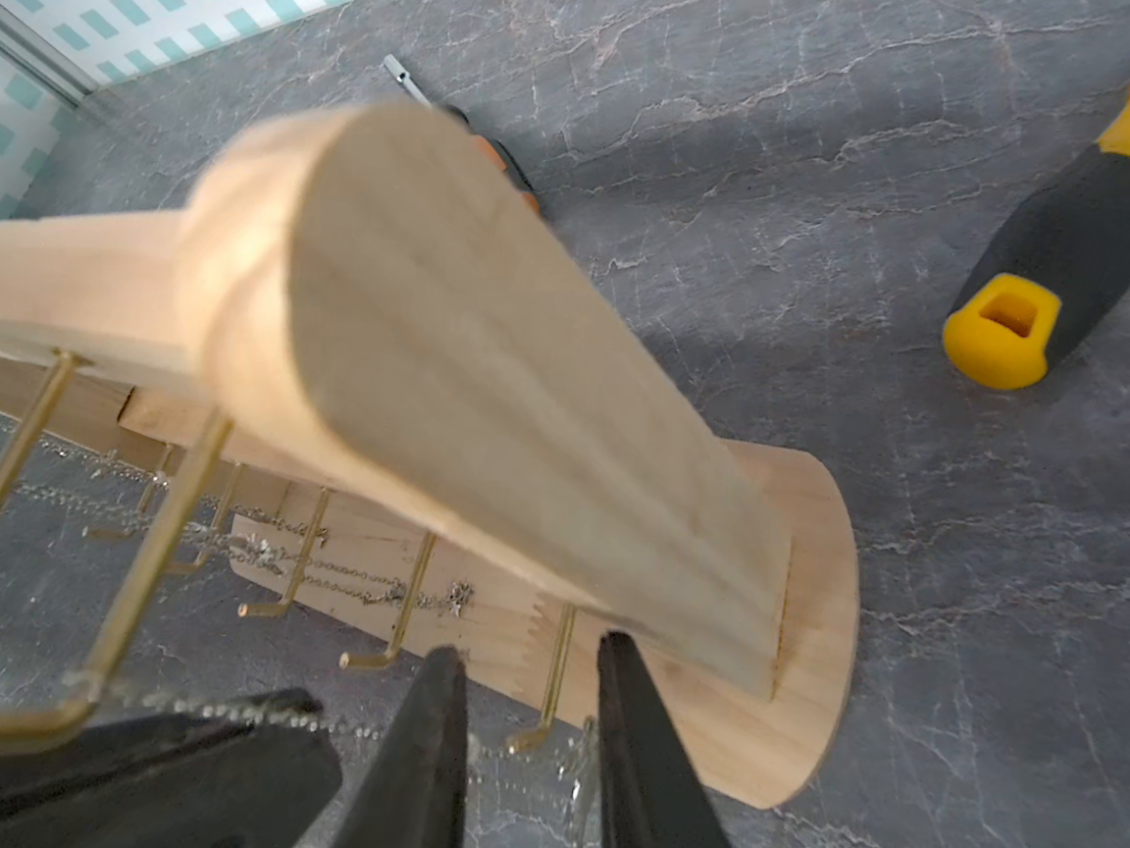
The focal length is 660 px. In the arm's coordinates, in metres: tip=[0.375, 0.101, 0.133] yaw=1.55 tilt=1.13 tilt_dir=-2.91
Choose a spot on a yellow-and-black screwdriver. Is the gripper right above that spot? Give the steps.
Yellow-and-black screwdriver: at (1097, 217)
Spot straight below the gripper: (723, 756)
Error right in the picture ≈ 0.124 m
Error up in the picture ≈ 0.112 m
Picture right, in the arm's axes = (cos(yaw), sin(yaw)) = (cos(1.55), sin(1.55)) = (0.021, 1.000)
Picture up, in the arm's axes = (-sin(yaw), cos(yaw)) = (-1.000, 0.021)
Move = error right * picture right + error up * picture up = 0.124 * (0.021, 1.000) + 0.112 * (-1.000, 0.021) = (-0.109, 0.126) m
New position = tip + move = (0.375, 0.101) + (-0.109, 0.126) = (0.266, 0.227) m
Length of the move = sqrt((-0.109)^2 + 0.126^2) = 0.167 m
Lined up (within 0.02 m)? 0.167 >= 0.02, so no
